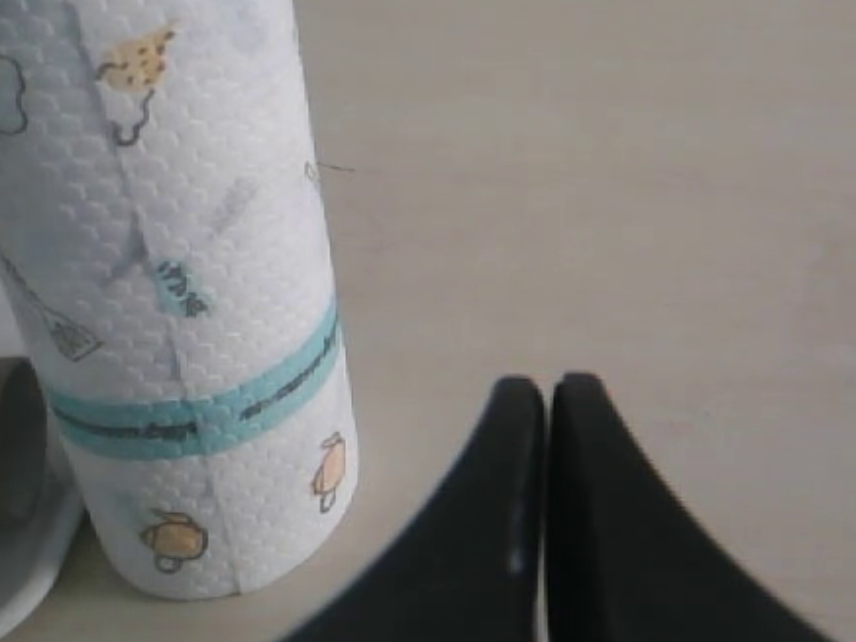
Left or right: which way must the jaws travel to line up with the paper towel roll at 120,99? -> left
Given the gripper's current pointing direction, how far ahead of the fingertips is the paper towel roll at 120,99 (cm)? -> 9.5 cm
